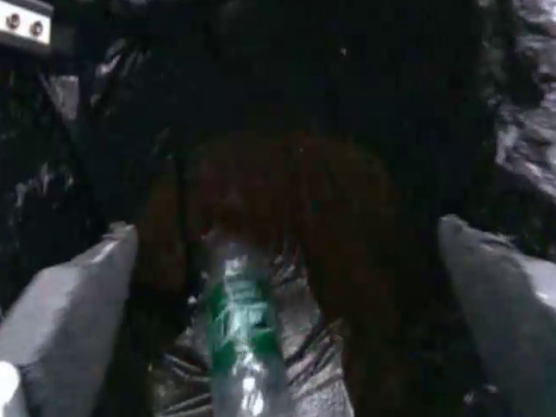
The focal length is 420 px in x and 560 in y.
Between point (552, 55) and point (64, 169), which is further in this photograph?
point (64, 169)

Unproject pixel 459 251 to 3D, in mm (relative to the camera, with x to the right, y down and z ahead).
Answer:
(53, 10, 125)

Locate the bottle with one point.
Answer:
[244,352]

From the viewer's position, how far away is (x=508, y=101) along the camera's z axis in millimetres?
169

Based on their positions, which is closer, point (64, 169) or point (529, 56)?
point (529, 56)

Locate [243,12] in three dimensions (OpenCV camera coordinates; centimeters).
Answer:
(-2.0, -8.4, 24.8)

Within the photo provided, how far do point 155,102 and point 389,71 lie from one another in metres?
0.145

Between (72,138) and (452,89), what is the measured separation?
214 mm

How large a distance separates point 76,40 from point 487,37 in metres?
0.203

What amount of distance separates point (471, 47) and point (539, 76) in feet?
0.125

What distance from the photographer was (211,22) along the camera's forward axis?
0.824 feet

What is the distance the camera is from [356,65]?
9.78 inches

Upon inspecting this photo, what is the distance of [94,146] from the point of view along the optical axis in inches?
10.51

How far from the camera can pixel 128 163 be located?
0.937ft

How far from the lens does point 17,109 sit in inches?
8.90

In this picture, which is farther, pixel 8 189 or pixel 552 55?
pixel 8 189

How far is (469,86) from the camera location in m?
0.191

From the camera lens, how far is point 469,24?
18.2 cm
